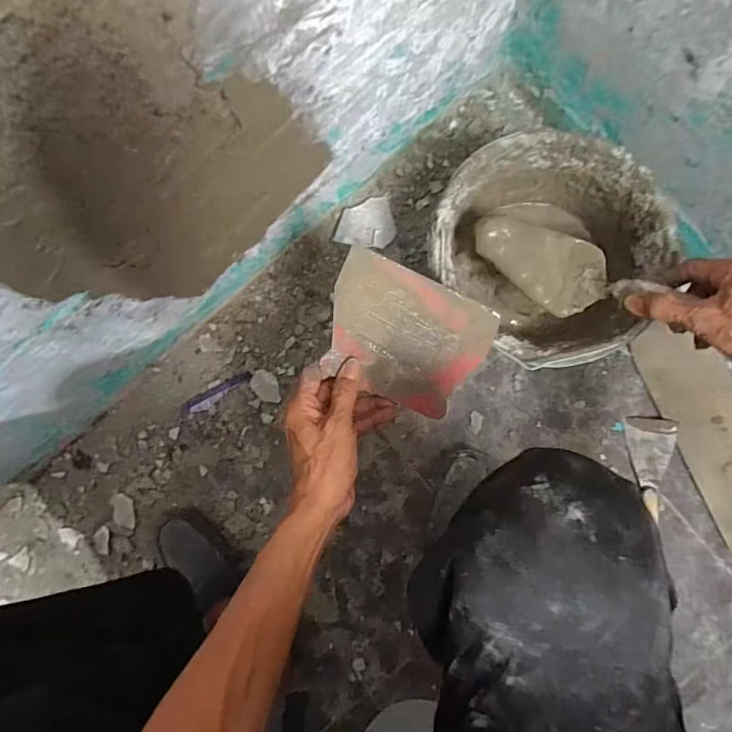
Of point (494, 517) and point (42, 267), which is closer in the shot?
point (494, 517)

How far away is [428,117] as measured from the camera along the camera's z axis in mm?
721

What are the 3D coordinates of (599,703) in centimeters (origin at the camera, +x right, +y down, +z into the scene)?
(11.5, 16.6, 23.8)

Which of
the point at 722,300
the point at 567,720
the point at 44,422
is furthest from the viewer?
the point at 44,422

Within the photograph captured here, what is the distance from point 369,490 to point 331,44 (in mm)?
557

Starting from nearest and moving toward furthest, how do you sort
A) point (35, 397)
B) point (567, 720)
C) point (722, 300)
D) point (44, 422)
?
point (567, 720)
point (722, 300)
point (35, 397)
point (44, 422)

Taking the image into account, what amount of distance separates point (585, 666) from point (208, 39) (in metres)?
0.47

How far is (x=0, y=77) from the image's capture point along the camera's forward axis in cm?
29.8

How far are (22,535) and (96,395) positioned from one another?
0.893ft

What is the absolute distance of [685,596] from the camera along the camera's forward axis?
67.5 cm

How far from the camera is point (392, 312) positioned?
1.627 feet

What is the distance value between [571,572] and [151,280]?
52.8 cm

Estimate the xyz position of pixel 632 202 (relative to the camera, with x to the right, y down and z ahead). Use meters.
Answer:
(0.316, -0.194, 0.576)

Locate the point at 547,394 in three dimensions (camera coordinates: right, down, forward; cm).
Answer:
(26.8, 4.1, 71.5)

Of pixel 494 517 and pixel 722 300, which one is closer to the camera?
pixel 494 517

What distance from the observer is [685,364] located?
669mm

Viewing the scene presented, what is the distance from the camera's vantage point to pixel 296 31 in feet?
1.38

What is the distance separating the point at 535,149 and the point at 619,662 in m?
0.54

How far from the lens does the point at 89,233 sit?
1.460 feet

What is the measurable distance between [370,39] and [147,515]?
2.303ft

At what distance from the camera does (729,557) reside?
67.6 centimetres

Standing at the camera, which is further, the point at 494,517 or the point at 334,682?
the point at 334,682

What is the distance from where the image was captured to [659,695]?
9.84 inches
